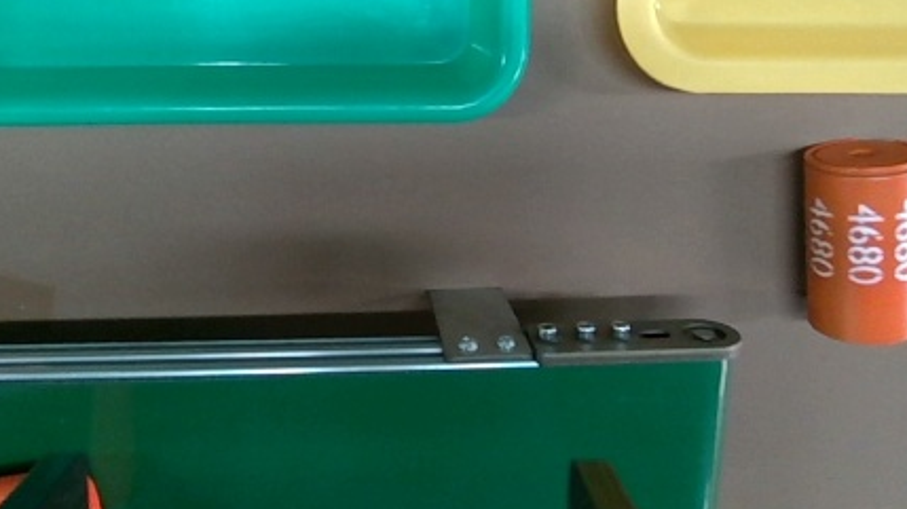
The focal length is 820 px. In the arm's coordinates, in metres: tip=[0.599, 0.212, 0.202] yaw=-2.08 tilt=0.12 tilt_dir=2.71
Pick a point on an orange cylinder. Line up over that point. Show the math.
Orange cylinder: pixel (861, 184)
Where the gripper would land: (356, 210)
Gap right in the picture ≈ 0.207 m
Gap up in the picture ≈ 0.016 m
Picture right, in the arm's axes = (cos(yaw), sin(yaw)) = (cos(-2.08), sin(-2.08)) = (-0.487, -0.873)
Picture up, in the arm's axes = (-sin(yaw), cos(yaw)) = (0.873, -0.487)
Move = gap right · picture right + gap up · picture up = 0.207 · (-0.487, -0.873) + 0.016 · (0.873, -0.487) = (-0.087, -0.189) m
Target = tip + move = (0.599, 0.212) + (-0.087, -0.189) = (0.512, 0.023) m
Length of the move = √((-0.087)² + (-0.189)²) = 0.208 m
Lined up already (within 0.02 m)? 0.208 ≥ 0.02, so no
